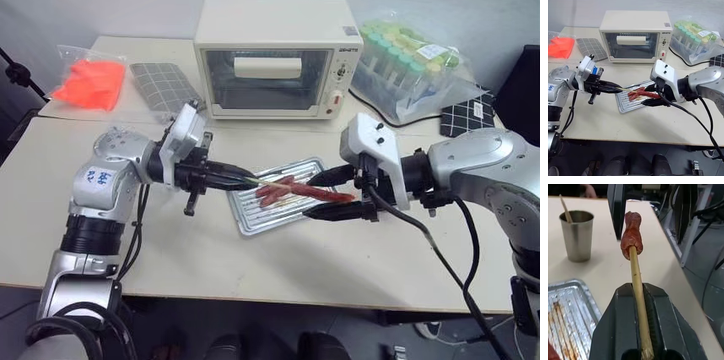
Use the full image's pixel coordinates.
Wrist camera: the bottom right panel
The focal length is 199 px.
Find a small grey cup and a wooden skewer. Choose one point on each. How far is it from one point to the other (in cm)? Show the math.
Small grey cup: at (578, 234), depth ~ 35.5 cm
Wooden skewer: at (636, 270), depth ~ 10.3 cm
Offset across the image ~ 11.1 cm
Depth offset = 35.5 - 10.3 = 25.2 cm
Straight-line distance = sqrt(offset across the image**2 + depth offset**2) = sqrt(11.1**2 + 25.2**2) = 27.5 cm
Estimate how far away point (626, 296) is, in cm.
7.6
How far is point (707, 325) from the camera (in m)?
0.290
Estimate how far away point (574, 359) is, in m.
0.225
